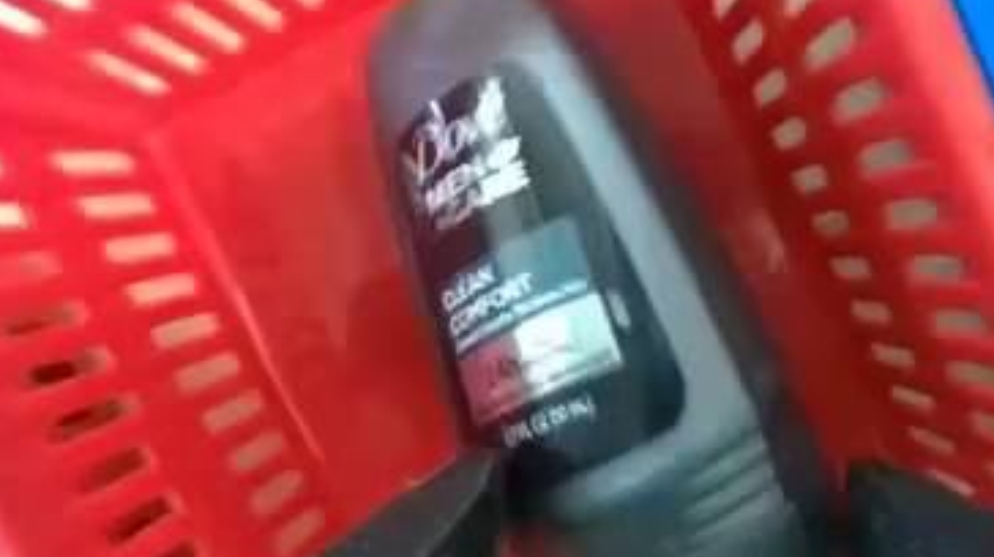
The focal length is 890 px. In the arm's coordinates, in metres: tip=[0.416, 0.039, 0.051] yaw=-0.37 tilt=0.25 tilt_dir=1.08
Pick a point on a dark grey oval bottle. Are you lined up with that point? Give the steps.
Dark grey oval bottle: pixel (563, 356)
Going straight down, the gripper lands at: (676, 490)
Gap right in the picture ≈ -0.013 m
Gap up in the picture ≈ 0.017 m
Picture right, in the arm's axes = (cos(yaw), sin(yaw)) = (cos(-0.37), sin(-0.37)) = (0.932, -0.362)
Picture up, in the arm's axes = (-sin(yaw), cos(yaw)) = (0.362, 0.932)
Move = gap right * picture right + gap up * picture up = -0.013 * (0.932, -0.362) + 0.017 * (0.362, 0.932) = (-0.006, 0.021) m
Target = tip + move = (0.416, 0.039) + (-0.006, 0.021) = (0.410, 0.060) m
Length of the move = sqrt((-0.006)^2 + 0.021^2) = 0.022 m
Lined up (within 0.02 m)? 0.022 >= 0.02, so no
